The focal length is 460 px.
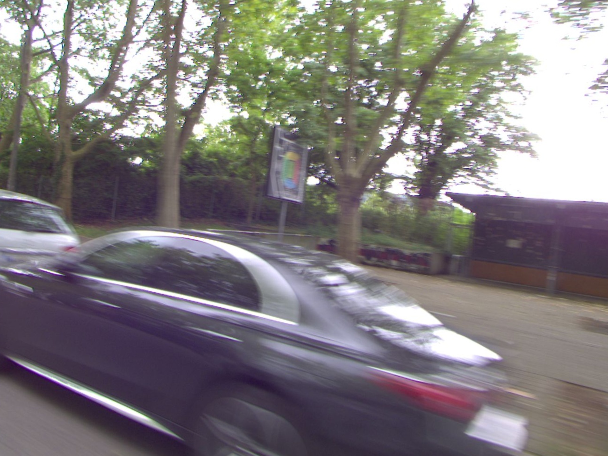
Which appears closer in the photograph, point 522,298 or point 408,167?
point 522,298

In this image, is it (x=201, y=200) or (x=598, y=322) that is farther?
(x=201, y=200)

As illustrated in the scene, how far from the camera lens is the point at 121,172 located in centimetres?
2379

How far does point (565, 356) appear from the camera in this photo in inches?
293

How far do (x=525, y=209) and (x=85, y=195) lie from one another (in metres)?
20.8

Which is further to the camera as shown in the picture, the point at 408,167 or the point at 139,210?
the point at 408,167

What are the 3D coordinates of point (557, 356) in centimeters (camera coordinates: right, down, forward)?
(393, 192, 740)

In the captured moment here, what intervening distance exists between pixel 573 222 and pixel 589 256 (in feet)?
6.25

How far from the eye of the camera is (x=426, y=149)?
88.4 ft

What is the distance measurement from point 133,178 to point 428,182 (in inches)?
651

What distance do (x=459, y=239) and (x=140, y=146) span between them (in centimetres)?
1748

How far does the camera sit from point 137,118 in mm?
28370

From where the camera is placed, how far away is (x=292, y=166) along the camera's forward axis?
19.7m

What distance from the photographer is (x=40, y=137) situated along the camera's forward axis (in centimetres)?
2508

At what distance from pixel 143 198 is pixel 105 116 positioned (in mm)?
4694

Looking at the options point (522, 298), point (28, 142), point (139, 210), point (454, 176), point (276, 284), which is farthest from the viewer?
point (28, 142)

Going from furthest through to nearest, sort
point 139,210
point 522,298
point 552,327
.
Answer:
1. point 139,210
2. point 522,298
3. point 552,327

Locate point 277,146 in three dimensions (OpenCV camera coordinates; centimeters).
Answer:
(-109, -314, 1856)

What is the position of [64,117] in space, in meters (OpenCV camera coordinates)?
(-10.97, -4.88, 20.49)

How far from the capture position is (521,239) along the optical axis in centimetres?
1914

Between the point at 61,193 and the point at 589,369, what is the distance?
20.9 m

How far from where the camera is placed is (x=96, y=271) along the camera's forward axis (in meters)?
3.77

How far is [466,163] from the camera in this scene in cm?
2460
